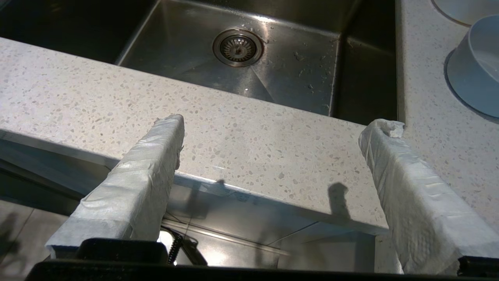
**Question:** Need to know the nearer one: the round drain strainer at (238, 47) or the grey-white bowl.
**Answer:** the grey-white bowl

